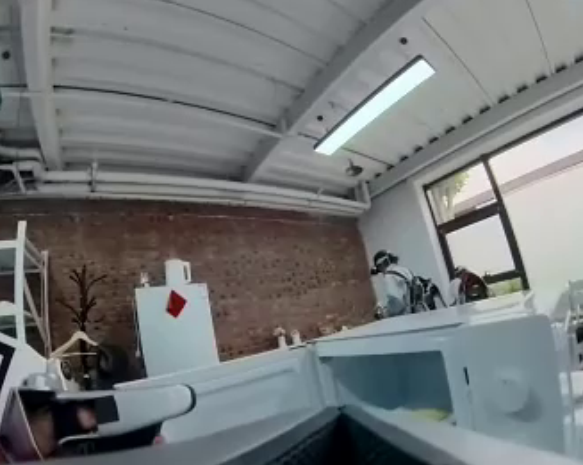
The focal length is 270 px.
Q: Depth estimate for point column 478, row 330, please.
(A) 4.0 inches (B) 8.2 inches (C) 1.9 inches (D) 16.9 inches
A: B
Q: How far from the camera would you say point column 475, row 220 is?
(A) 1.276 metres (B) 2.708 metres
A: B
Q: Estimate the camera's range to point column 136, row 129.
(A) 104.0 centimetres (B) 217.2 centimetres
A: B
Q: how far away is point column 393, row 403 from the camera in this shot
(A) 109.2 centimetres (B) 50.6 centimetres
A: B
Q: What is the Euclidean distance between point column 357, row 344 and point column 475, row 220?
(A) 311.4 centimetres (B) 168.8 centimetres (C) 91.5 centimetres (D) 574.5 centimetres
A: A
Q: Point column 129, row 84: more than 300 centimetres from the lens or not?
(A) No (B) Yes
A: A
